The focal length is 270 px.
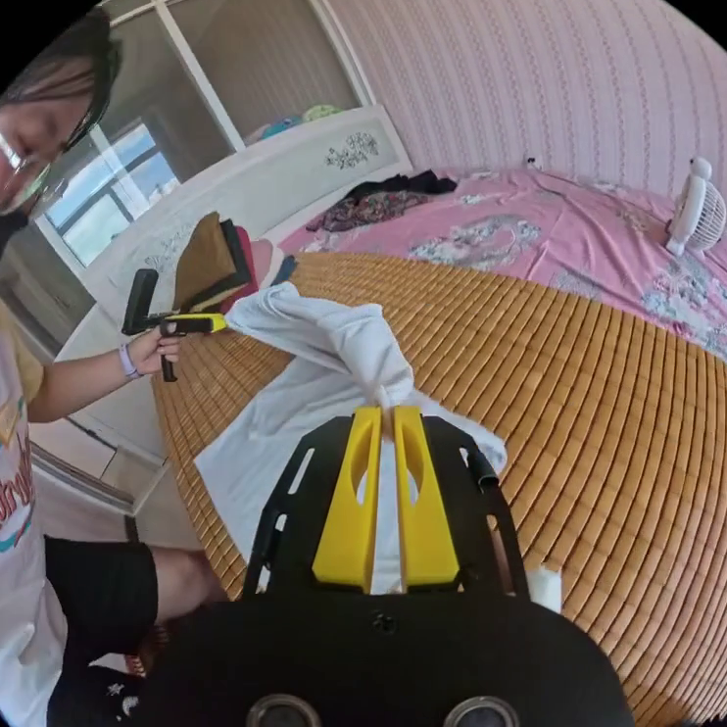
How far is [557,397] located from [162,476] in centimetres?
202.1

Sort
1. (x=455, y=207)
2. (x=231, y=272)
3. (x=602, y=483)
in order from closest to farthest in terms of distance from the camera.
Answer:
(x=602, y=483), (x=231, y=272), (x=455, y=207)

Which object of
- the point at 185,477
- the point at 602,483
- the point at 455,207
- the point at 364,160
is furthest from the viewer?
the point at 364,160

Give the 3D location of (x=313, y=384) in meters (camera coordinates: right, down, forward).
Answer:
(-0.092, 0.037, 0.495)

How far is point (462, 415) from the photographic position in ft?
1.186

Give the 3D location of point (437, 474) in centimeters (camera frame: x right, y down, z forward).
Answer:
(2.3, 3.4, 7.8)

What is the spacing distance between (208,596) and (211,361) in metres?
0.618

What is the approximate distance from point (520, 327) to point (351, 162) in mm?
1414

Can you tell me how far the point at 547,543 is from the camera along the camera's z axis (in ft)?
0.696

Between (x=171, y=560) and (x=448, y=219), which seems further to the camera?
(x=448, y=219)

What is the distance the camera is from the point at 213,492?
1.419 ft

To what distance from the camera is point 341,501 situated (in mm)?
71

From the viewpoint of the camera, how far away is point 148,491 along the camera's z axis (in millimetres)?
1384

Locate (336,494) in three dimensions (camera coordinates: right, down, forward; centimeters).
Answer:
(-0.8, 3.8, 7.4)

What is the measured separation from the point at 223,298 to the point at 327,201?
0.883 meters

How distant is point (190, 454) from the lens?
0.532 metres

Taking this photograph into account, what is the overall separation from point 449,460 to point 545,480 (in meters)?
0.278

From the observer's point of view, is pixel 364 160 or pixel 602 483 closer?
pixel 602 483

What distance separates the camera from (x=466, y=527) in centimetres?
6.0

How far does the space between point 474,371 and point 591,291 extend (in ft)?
1.080

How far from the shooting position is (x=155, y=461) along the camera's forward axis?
1.347m

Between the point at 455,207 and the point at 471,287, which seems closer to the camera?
the point at 471,287

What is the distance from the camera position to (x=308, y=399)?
0.480 metres
